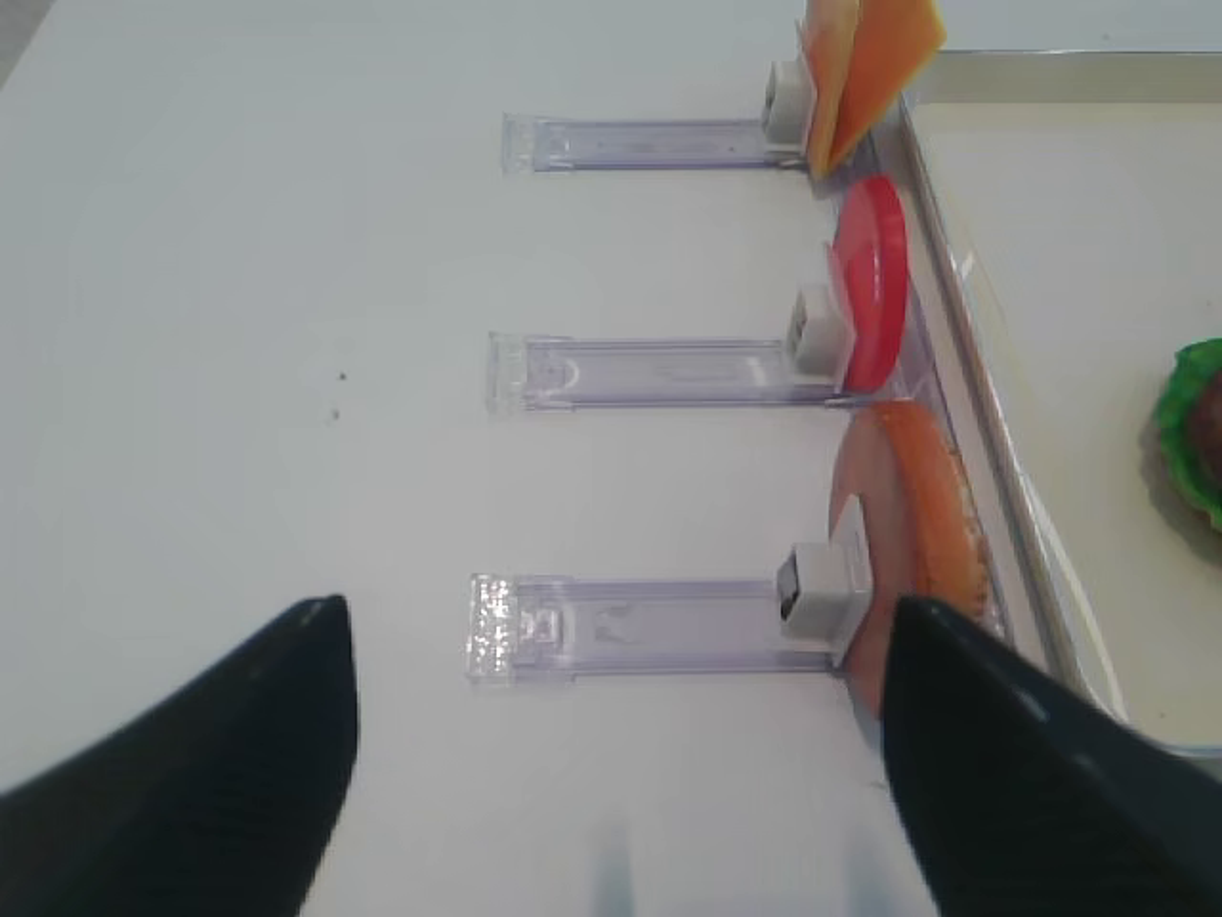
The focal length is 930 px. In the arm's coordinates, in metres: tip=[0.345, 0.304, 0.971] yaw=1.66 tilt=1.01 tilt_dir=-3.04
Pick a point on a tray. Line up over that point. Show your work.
Tray: at (1062, 172)
Spot straight below the gripper: (636, 904)
Gap right in the image ≈ 0.223 m
Gap up in the image ≈ 0.326 m
Image right, in the arm's axes = (cos(yaw), sin(yaw)) = (cos(1.66), sin(1.66)) = (-0.089, 0.996)
Image up, in the arm's axes = (-sin(yaw), cos(yaw)) = (-0.996, -0.089)
Move = gap right × image right + gap up × image up = 0.223 × (-0.089, 0.996) + 0.326 × (-0.996, -0.089) = (-0.345, 0.193) m
Goal = tip + move = (0.345, 0.304) + (-0.345, 0.193) = (0.000, 0.497) m
Distance to move = √((-0.345)² + 0.193²) = 0.395 m
Lined up already (within 0.02 m)? 0.395 ≥ 0.02, so no
